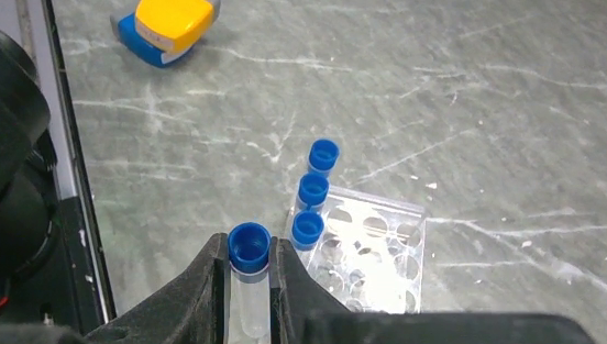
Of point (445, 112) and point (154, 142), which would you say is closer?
point (154, 142)

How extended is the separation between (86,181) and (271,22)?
19.3cm

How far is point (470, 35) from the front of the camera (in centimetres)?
40.8

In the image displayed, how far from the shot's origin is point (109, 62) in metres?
0.34

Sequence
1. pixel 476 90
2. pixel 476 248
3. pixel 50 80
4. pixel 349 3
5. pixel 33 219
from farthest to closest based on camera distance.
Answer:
1. pixel 349 3
2. pixel 476 90
3. pixel 50 80
4. pixel 476 248
5. pixel 33 219

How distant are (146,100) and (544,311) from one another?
0.29 meters

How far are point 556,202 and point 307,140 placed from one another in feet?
0.56

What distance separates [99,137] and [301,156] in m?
0.14

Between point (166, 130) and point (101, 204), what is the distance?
67 mm

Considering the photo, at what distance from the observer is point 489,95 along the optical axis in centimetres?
37.4

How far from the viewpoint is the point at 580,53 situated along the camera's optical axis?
413mm

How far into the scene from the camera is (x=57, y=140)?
301mm

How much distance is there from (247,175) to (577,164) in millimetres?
232

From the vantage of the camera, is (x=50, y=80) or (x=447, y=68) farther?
(x=447, y=68)

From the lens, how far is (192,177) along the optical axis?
30.2 cm

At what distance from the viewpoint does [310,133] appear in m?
0.33

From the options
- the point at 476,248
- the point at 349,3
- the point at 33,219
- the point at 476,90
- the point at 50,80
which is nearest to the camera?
the point at 33,219

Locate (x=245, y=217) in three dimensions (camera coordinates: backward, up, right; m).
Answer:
(-0.292, -0.028, -0.036)

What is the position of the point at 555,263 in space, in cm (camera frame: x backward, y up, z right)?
(-30.3, -5.7, 15.6)

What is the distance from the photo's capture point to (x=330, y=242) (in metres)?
0.29

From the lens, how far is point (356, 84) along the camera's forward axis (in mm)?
362

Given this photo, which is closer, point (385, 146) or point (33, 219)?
point (33, 219)

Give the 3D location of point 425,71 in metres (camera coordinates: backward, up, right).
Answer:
(-0.378, 0.077, 0.093)
